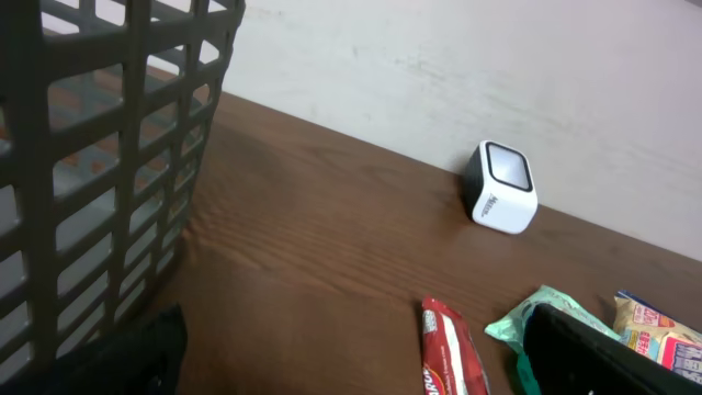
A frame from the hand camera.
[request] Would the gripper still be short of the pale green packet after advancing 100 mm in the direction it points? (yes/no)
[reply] Yes
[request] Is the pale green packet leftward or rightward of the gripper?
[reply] Right
